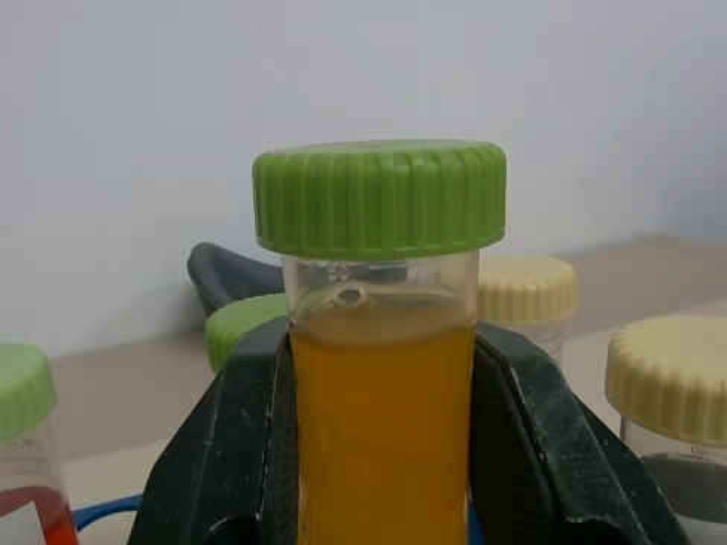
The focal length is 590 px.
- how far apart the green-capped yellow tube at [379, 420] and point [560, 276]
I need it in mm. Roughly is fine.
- approximately 108 millimeters
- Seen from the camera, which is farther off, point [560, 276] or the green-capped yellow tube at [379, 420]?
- point [560, 276]
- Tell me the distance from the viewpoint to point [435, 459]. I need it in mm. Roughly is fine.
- approximately 85 millimeters
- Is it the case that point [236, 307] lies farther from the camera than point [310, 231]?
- yes
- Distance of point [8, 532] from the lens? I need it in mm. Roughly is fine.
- approximately 136 millimeters
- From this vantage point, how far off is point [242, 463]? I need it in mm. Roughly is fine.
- approximately 64 millimeters
